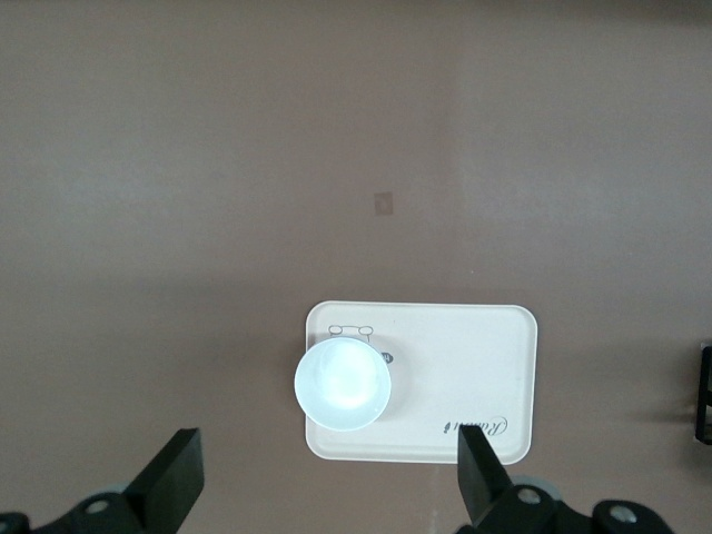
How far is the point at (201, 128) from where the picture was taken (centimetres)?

about 56.7 centimetres

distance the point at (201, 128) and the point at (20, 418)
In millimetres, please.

about 488 millimetres

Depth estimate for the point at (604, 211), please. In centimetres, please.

about 55.8 centimetres

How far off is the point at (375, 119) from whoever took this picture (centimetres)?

about 55.8 centimetres

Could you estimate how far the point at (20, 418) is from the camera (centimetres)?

about 61.2 centimetres

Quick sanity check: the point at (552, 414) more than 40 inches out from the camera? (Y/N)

N

